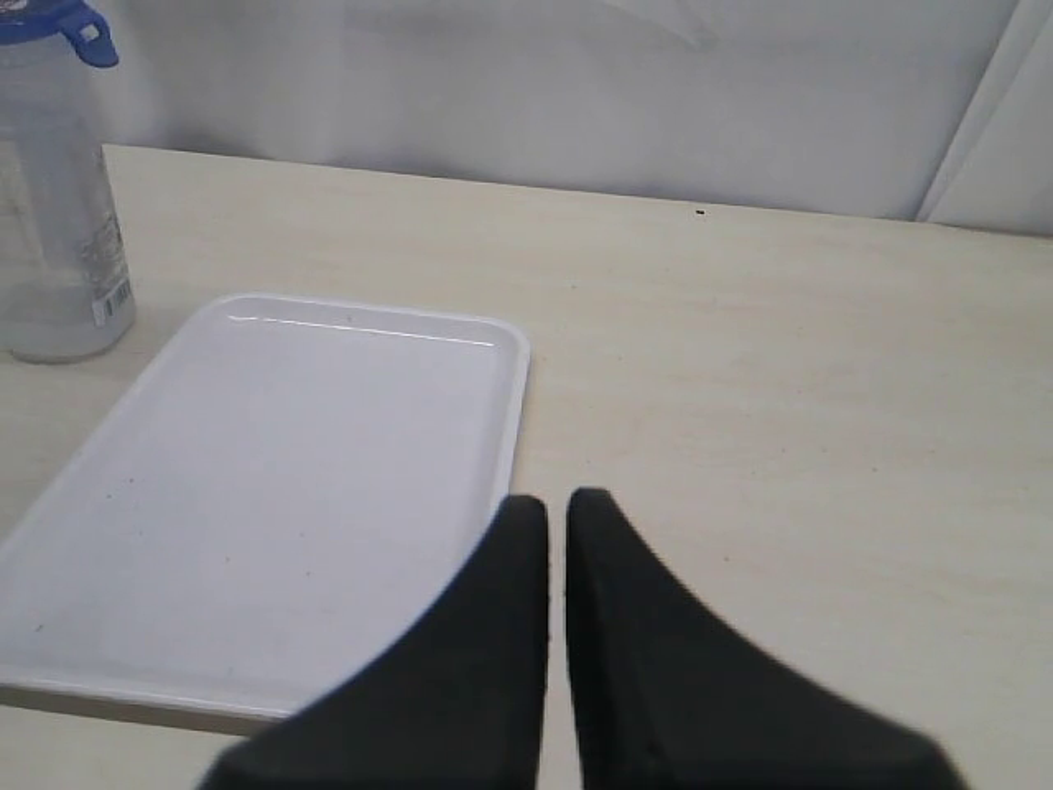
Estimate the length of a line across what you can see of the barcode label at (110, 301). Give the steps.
Real span ≈ 2.8 cm
Endpoints: (94, 318), (129, 283)
Span in pixels = √((129 - 94)² + (318 - 283)²) = 49 px
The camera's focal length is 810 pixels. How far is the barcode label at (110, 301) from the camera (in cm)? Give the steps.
Distance = focal length × real span / span in pixels = 810 × 2.8 / 49 = 46.3 cm
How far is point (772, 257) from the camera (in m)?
0.590
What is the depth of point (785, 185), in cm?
65.8
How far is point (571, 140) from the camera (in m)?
0.652
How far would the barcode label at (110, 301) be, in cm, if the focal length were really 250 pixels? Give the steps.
Distance = focal length × real span / span in pixels = 250 × 2.8 / 49 = 14.3 cm
